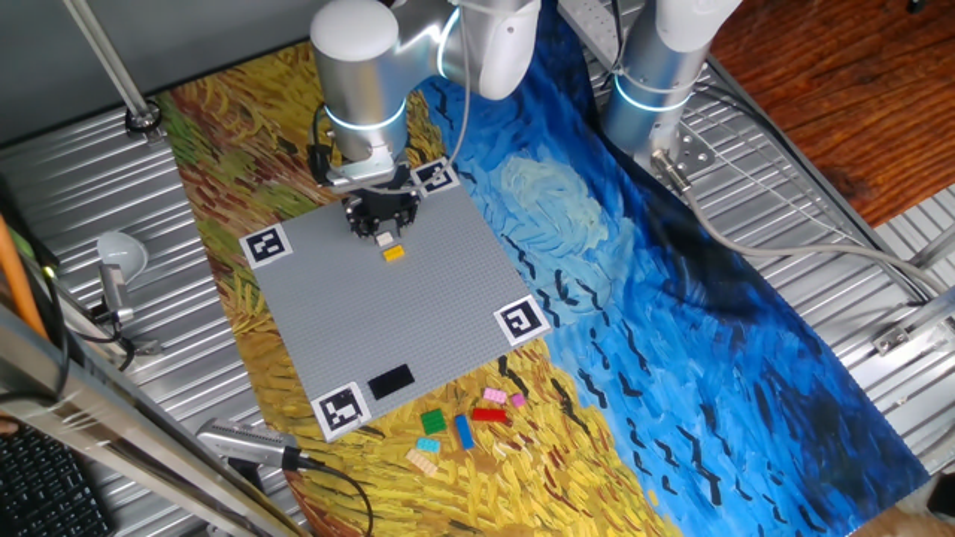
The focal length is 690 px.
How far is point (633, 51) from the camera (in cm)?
102.4
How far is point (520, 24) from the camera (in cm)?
77.3
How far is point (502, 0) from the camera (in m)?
0.752
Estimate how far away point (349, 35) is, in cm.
71.7
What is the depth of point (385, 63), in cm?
76.6
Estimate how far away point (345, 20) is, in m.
0.715
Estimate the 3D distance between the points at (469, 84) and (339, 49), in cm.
16.6
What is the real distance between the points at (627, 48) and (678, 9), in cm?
14.6
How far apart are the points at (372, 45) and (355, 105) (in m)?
0.089
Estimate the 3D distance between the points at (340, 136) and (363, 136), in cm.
3.6
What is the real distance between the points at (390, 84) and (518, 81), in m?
0.158
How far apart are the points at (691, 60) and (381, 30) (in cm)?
49.4
